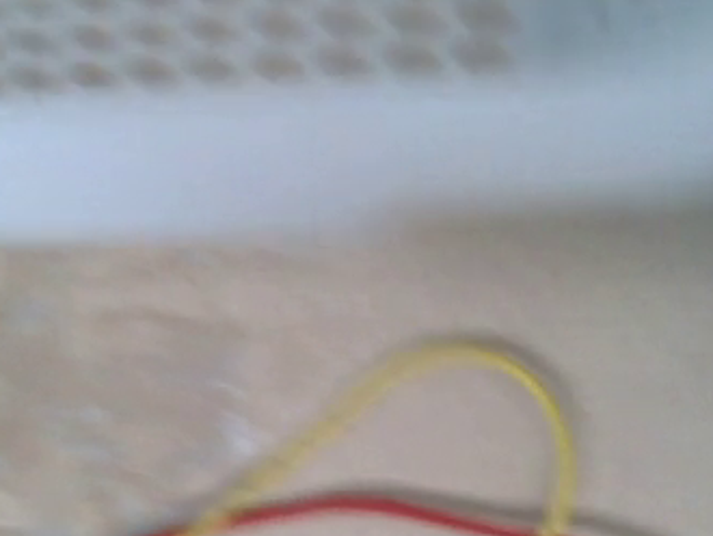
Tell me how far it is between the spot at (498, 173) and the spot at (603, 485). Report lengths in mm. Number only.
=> 72
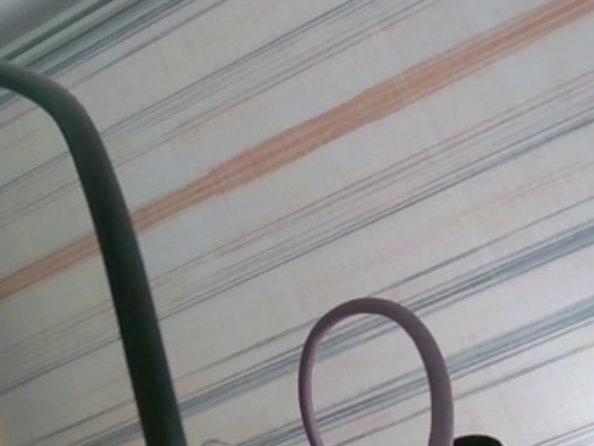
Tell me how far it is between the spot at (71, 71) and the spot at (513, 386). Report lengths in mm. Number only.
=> 633
